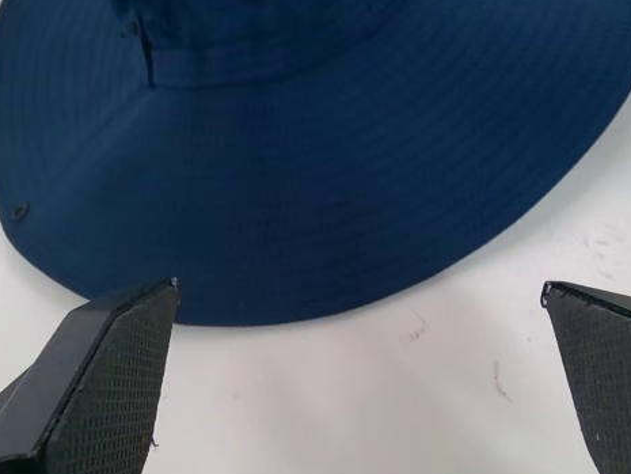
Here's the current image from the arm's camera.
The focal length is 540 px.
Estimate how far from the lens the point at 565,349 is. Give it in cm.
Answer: 9.5 cm.
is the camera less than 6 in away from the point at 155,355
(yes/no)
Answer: Yes.
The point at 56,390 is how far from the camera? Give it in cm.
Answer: 6.2 cm.
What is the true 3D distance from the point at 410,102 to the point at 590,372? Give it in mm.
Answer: 135 mm.
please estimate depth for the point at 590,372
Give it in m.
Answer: 0.086 m.
